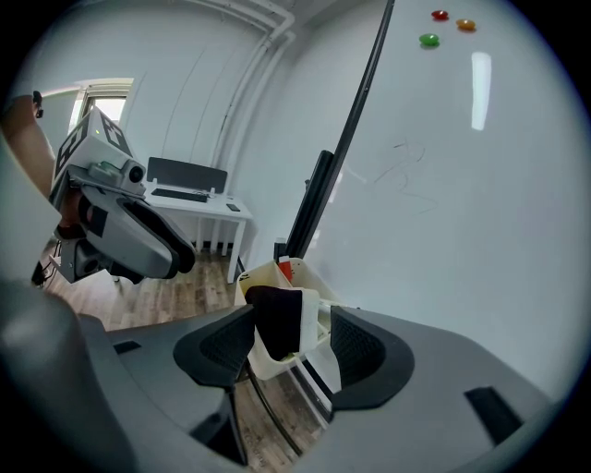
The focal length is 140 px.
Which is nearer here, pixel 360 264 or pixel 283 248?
pixel 360 264

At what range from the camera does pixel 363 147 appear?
0.143 meters

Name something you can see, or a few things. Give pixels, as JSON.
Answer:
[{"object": "whiteboard", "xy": [443, 186]}]

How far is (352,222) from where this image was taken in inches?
6.08

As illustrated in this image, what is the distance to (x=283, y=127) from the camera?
1.004 meters

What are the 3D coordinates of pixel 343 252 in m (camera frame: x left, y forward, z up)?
(-0.060, 0.161, -0.018)

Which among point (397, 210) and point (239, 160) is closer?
point (397, 210)

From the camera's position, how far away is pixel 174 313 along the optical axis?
79.2cm

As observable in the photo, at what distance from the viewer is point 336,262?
0.168 m

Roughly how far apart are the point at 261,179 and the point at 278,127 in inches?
20.30

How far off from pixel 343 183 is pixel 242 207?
1.169 m

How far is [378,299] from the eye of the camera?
0.122 m

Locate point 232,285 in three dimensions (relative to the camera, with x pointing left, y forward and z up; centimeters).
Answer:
(62.6, 130.0, -49.2)

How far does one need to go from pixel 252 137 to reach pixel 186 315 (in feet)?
5.844

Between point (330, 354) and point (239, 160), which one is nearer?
point (330, 354)

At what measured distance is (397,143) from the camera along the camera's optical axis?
0.360 feet

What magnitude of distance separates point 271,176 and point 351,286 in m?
1.117

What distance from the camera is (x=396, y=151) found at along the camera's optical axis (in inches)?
4.40
